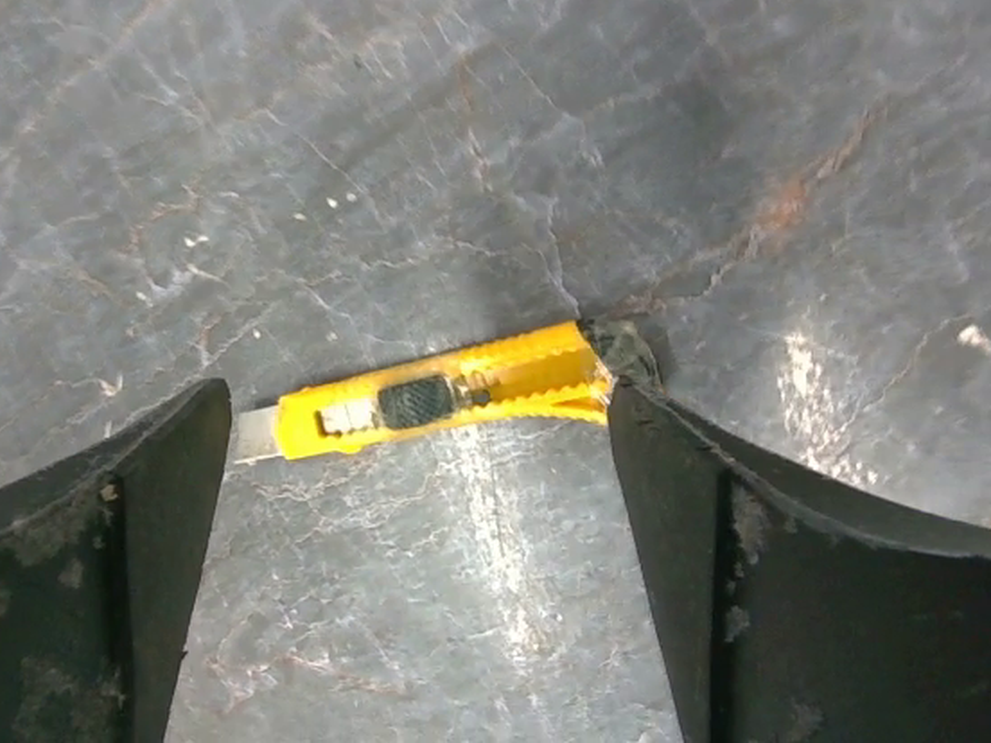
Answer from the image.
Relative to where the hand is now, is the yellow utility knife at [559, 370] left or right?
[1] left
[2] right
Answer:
[2]
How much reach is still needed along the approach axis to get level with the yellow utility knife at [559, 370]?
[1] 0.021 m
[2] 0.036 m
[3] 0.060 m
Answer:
[2]
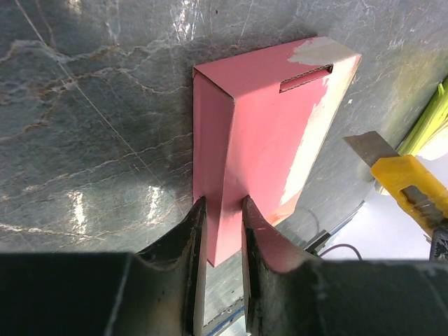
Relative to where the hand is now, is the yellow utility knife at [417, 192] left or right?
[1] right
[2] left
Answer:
[1]
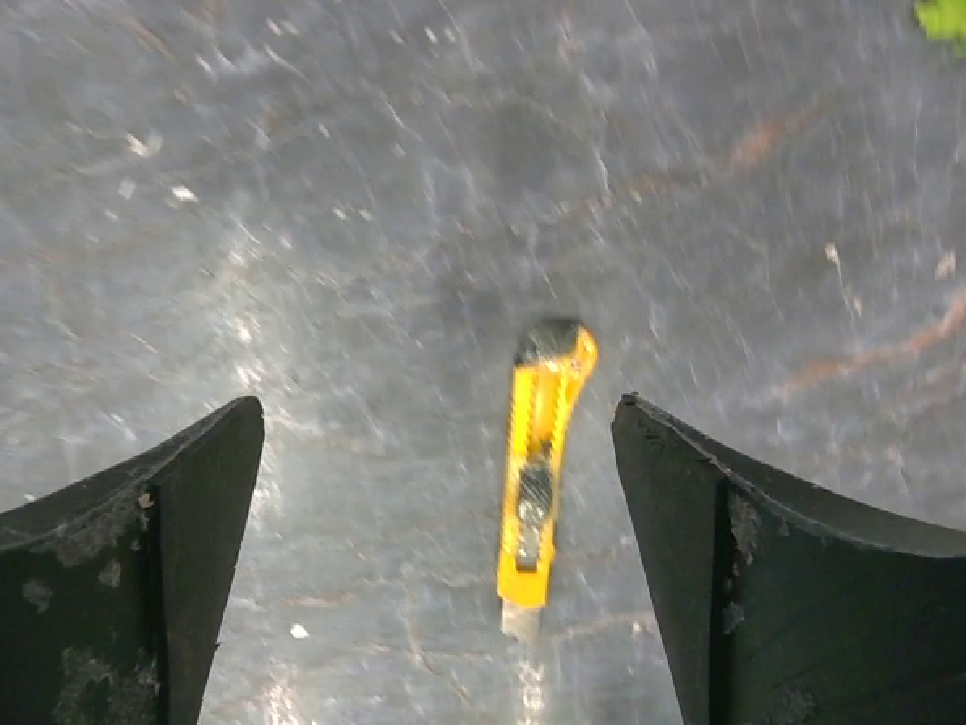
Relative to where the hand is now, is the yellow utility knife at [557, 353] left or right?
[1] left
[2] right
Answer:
[2]
